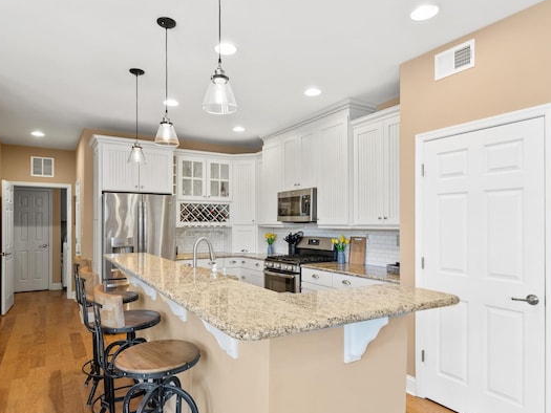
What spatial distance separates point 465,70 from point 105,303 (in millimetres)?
2862

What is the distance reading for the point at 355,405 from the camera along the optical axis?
1.62 m

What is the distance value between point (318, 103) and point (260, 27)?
70.2 inches

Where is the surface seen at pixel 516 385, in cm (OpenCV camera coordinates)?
(154, 114, 246)

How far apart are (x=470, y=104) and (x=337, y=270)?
6.50 feet

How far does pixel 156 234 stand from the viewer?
5.24 meters

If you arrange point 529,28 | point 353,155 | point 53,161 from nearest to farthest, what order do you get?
point 529,28 → point 353,155 → point 53,161

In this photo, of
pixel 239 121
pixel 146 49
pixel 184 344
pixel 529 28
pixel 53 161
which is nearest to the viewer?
pixel 184 344

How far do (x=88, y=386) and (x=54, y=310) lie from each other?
3.34 metres

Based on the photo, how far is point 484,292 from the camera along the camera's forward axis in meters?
2.66

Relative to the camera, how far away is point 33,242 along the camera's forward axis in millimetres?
7513

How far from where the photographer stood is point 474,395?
269 centimetres

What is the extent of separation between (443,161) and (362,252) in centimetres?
179

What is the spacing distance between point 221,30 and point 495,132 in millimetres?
2004

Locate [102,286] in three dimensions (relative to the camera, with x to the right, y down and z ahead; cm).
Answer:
(-116, 54, 246)

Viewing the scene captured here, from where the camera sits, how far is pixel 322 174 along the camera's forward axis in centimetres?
458

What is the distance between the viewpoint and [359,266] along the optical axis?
14.2 feet

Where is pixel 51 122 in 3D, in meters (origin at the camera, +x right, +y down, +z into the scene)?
(-3.01, -1.14, 4.96)

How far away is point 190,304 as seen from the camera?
144cm

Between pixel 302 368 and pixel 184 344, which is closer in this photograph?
pixel 302 368

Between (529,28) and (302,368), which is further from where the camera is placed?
(529,28)

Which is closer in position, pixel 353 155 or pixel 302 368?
pixel 302 368

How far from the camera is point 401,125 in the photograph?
326 centimetres
